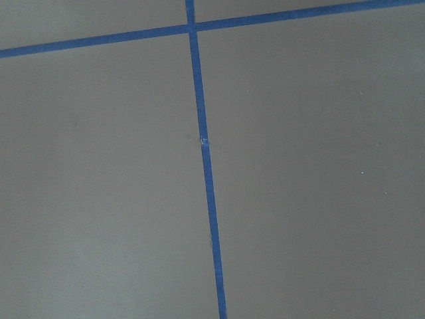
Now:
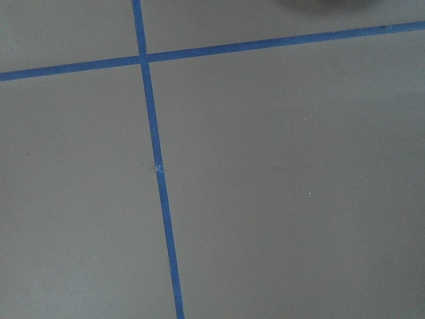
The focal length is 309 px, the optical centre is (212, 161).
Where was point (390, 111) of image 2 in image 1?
out of view
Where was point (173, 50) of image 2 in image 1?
[223, 19]
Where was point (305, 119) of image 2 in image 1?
[361, 93]
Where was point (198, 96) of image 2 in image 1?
[247, 67]
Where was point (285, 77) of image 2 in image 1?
[341, 47]
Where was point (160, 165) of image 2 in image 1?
[205, 139]
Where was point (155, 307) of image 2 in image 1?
[196, 282]
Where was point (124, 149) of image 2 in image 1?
[169, 122]
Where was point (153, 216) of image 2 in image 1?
[197, 190]
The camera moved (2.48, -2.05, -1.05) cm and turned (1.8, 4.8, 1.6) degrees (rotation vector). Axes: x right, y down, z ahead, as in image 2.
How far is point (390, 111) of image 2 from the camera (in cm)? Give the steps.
Match in image 1: out of view, so can't triangulate
Depth ≈ 39.1 cm
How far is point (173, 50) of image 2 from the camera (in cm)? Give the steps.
Match in image 1: (223, 19)
Lens distortion: small
Corrected for the turn = (223, 19) rotated by (-1.8, -4.8, -1.6) degrees = (193, 31)
Disparity in x = 193 - 173 = 20 px
Pixels from centre = 193 - 212 = -19 px
Depth = (focal length × move right - pixels from centre × move ahead) / disparity = (309 × 2.48 - (-19) × (-1.05)) / 20 = (766.32 - 19.95) / 20 = 746.37 / 20 = 37.3 cm
